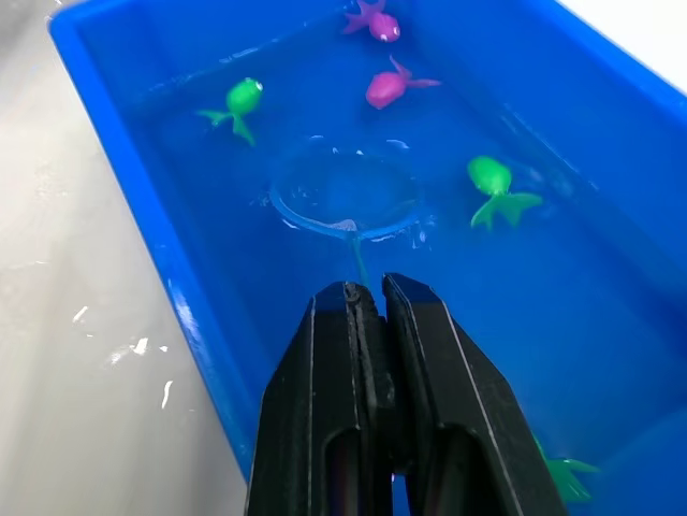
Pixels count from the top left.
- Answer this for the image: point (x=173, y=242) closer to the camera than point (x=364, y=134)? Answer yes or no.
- Yes.
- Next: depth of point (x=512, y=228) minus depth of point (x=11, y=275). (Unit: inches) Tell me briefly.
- Approximately -1.3 inches.
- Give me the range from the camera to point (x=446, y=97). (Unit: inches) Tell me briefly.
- The camera is 9.0 inches from point (x=446, y=97).
